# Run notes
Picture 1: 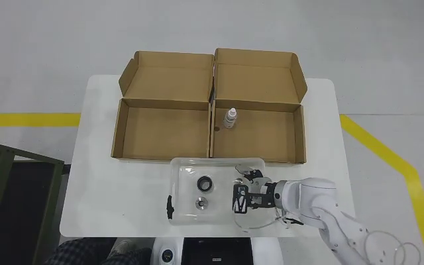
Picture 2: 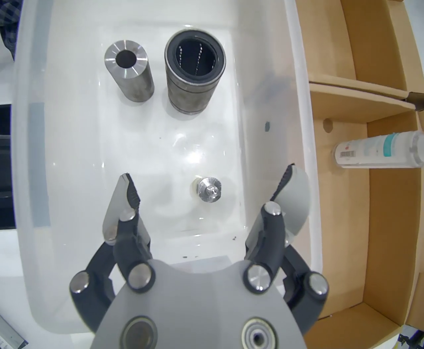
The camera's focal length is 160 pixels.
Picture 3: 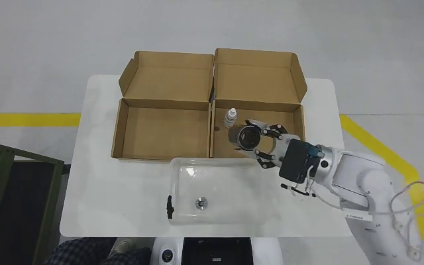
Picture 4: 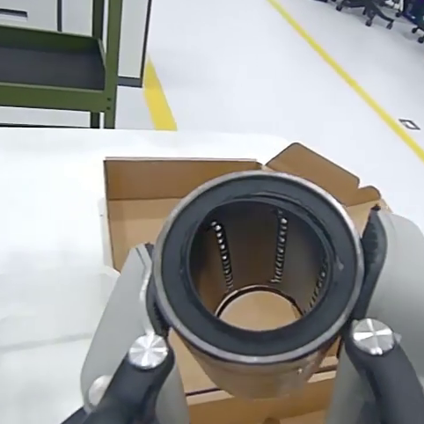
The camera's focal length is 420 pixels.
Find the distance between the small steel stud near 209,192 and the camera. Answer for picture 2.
0.156 m
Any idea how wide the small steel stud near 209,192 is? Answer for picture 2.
0.026 m
